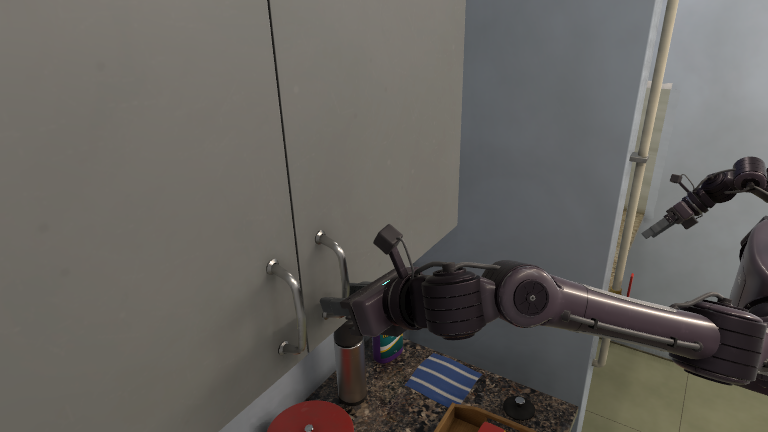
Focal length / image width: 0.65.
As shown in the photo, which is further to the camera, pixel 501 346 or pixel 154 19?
pixel 501 346

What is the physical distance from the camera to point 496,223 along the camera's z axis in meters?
1.453

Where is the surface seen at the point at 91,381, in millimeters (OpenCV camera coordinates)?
(-268, 151, 461)

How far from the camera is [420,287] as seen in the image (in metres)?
0.592

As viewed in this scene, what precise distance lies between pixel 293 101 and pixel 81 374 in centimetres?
35.7

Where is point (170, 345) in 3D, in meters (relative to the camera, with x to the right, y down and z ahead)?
(-0.223, 0.135, 0.527)

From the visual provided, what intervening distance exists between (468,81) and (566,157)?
0.323 meters

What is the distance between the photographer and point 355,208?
76.3cm

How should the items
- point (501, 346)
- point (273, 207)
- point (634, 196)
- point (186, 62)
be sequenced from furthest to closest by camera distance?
point (501, 346), point (634, 196), point (273, 207), point (186, 62)

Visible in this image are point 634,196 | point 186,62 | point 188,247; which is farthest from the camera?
point 634,196

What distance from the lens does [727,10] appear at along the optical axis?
6.762ft

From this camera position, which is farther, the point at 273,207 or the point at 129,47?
the point at 273,207

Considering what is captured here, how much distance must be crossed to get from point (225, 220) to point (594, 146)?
0.974 m

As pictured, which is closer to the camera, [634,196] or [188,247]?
[188,247]

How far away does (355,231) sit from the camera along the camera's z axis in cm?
77.7

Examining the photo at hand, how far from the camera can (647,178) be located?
2461 mm

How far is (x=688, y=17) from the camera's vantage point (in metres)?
2.141

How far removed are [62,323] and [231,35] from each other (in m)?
0.309

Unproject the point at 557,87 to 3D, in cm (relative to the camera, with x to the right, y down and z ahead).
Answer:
(42.0, -31.1, 122.1)

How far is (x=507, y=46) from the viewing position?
125.1cm

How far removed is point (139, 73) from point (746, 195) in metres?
2.592

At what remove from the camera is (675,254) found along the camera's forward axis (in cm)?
252.4

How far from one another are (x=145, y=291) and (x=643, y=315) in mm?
542
